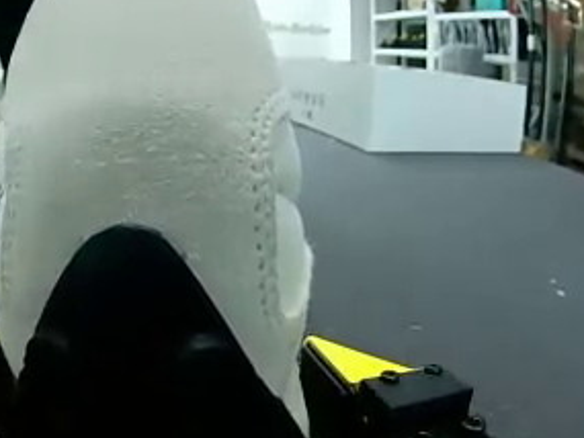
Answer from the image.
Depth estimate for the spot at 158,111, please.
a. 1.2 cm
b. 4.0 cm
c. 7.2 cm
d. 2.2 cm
c. 7.2 cm
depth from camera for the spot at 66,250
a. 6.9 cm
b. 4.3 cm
a. 6.9 cm
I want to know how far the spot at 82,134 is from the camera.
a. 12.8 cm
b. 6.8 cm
b. 6.8 cm
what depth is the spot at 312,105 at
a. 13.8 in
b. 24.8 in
b. 24.8 in
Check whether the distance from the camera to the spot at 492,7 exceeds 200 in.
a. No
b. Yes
a. No
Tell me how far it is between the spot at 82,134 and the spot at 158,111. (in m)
0.014 m
